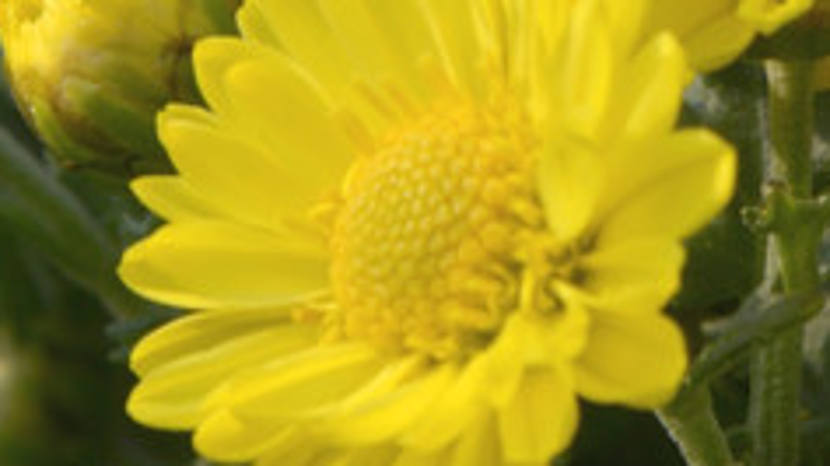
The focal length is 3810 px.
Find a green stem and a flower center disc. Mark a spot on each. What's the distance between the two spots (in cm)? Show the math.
Green stem: at (793, 282), depth ≈ 15.6 cm
Flower center disc: at (436, 236), depth ≈ 15.2 cm
Gap in the image plane ≈ 1.5 cm
Depth gap = 15.6 - 15.2 = 0.4 cm
Distance = √(gap in the image plane² + depth gap²) = √(1.5² + 0.4²) = 1.6 cm
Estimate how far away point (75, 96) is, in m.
0.172
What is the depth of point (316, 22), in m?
0.156
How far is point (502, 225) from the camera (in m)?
0.153
